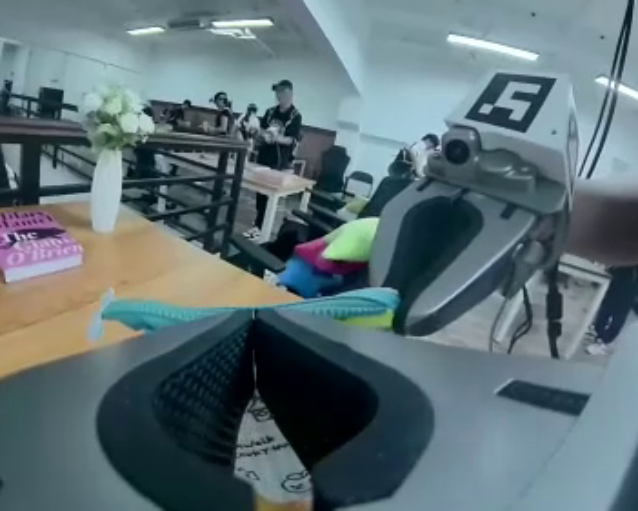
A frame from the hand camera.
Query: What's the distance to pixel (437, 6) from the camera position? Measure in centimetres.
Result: I'd say 272.0 centimetres.
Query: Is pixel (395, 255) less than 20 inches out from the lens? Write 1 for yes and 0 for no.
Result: 1
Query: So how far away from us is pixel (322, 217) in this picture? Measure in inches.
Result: Roughly 60.9 inches.
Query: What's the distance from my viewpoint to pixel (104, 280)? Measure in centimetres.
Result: I'd estimate 41.4 centimetres.
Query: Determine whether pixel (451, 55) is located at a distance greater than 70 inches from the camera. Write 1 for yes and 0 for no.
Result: 1
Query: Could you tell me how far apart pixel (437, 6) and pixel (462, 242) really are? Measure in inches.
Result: 173.3 inches or so.
